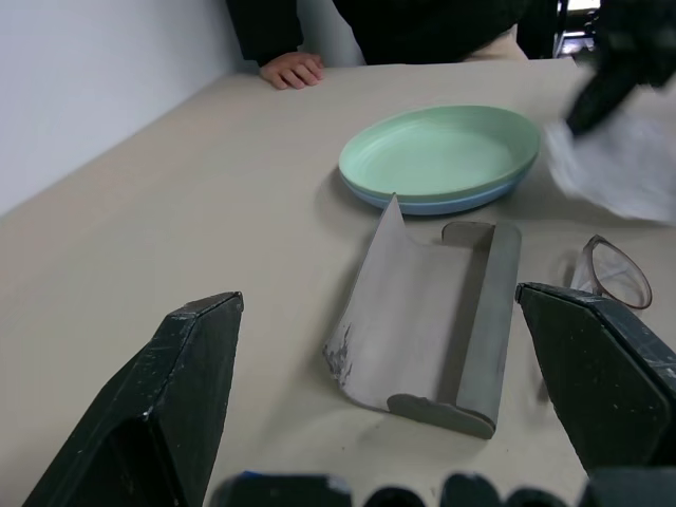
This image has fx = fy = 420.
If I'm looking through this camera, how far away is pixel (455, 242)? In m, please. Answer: I'd say 0.326 meters.
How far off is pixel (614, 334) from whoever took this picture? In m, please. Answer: 0.071 meters, roughly.
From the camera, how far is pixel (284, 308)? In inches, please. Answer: I'd say 12.3 inches.
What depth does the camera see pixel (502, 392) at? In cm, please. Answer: The camera is 23.3 centimeters from pixel (502, 392).
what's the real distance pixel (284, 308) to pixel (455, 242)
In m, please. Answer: Looks like 0.142 meters.
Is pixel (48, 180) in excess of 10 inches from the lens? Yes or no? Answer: Yes
